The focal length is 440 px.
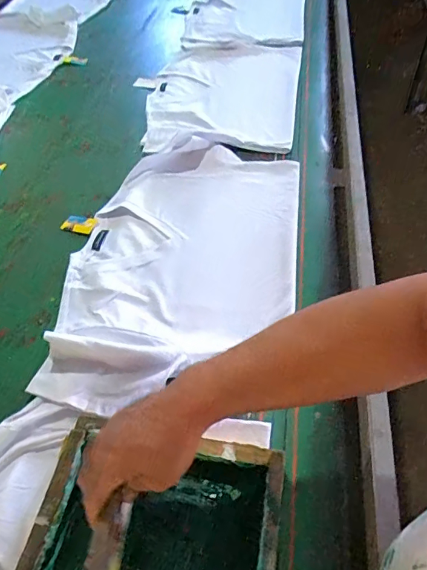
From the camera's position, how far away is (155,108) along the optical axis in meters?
1.085

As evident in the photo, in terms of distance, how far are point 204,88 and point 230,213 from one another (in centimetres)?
51.6

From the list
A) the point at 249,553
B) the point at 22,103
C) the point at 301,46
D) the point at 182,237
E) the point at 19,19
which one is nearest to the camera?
the point at 249,553

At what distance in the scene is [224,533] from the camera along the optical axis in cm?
49.8

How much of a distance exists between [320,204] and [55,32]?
3.520 feet

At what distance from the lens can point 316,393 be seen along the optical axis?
417mm

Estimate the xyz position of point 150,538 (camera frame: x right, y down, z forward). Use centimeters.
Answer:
(-7.3, 29.3, 50.4)

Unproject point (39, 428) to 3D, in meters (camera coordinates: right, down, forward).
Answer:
(-0.228, 0.187, 0.571)

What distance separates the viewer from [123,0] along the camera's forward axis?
1.496m

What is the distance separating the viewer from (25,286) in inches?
29.73

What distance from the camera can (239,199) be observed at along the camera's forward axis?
2.790 feet

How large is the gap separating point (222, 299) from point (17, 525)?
0.403 meters

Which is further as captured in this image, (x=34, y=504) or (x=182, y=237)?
(x=182, y=237)

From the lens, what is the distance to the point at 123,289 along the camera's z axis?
71.4 cm

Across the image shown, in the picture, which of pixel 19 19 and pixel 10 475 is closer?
pixel 10 475

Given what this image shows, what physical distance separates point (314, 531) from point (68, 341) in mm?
400

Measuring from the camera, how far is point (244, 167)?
2.996ft

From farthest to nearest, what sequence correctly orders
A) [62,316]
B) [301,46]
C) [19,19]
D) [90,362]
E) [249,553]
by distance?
[19,19], [301,46], [62,316], [90,362], [249,553]

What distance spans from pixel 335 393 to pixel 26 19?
62.63 inches

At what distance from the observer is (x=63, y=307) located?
714mm

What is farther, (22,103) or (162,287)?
(22,103)

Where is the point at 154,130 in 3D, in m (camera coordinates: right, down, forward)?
(-0.135, -0.354, 1.001)

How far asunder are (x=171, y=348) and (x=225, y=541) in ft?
0.826
